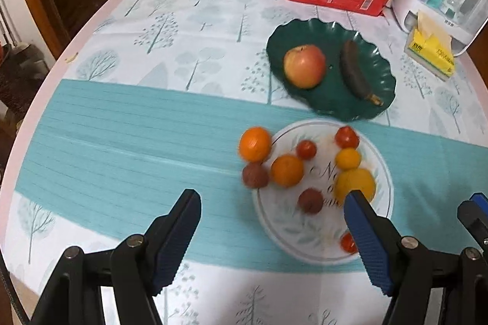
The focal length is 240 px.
I need the yellow tissue pack at the red apple. Do I move it left or right in the picture? Answer in JSON.
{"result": "left"}

The dark green plate near 384,71 stays put; if you carried the white plate near 298,238 there, would you move it right or left across the image? Answer in JSON.
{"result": "right"}

Is the red apple less than 200 millimeters wide from edge to edge? Answer in JSON.
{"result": true}

With the dark green plate near 384,71 as the destination, does the white plate near 298,238 travel closer to the camera or farther from the camera? Answer in JSON.
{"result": "farther"}

Which way does the white plate near 298,238 need to move relative to the camera to reach the yellow tissue pack, farther or closer? Answer in JSON.
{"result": "farther"}

To bring the yellow tissue pack to the dark brown banana, should the robot move it toward the left or the right side of the image? Answer in JSON.
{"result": "left"}

